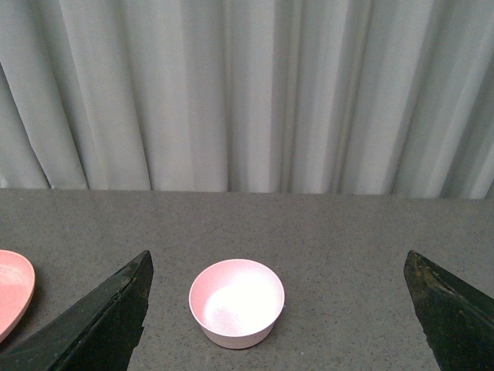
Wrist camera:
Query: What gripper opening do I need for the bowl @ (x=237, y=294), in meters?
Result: 0.118 meters.
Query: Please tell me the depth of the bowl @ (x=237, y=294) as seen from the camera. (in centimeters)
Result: 44.4 centimeters.
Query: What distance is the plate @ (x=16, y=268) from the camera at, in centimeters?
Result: 46.6 centimeters.
